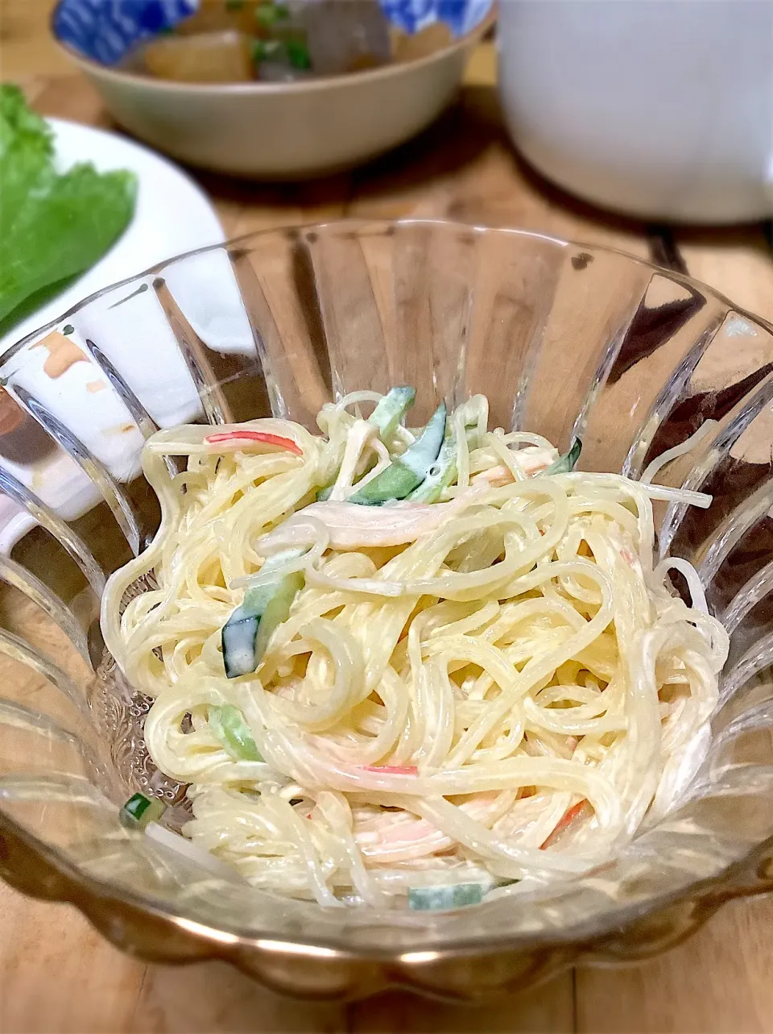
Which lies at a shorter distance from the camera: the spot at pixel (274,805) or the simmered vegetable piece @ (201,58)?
The spot at pixel (274,805).
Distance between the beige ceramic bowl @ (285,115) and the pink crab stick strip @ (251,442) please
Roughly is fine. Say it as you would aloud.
Fourteen centimetres.
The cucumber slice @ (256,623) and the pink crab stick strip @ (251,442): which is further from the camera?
The pink crab stick strip.
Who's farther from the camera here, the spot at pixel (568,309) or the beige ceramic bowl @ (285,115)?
The beige ceramic bowl @ (285,115).
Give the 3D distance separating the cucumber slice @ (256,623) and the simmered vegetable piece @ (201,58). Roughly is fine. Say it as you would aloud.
Twenty-three centimetres.
